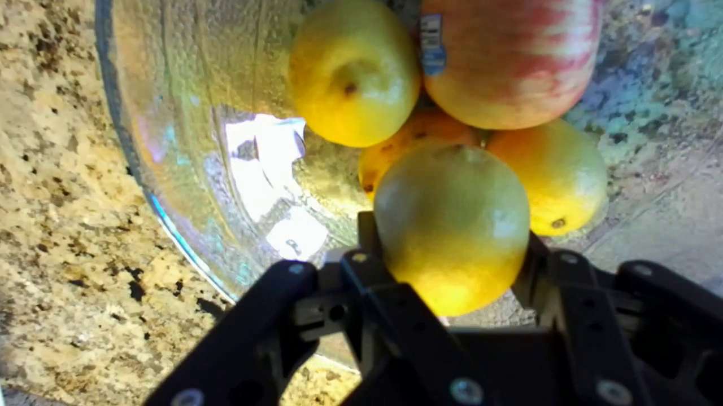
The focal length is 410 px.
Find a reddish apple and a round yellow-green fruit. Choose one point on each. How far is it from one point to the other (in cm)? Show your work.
Reddish apple: at (508, 67), depth ~ 15.2 cm
Round yellow-green fruit: at (452, 225), depth ~ 12.6 cm
Gap in the image plane ~ 6.2 cm
Depth gap = 15.2 - 12.6 = 2.6 cm
Distance = sqrt(gap in the image plane**2 + depth gap**2) = sqrt(6.2**2 + 2.6**2) = 6.7 cm
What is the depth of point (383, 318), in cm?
9.1
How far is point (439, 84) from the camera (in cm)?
17.3
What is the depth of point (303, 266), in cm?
11.8
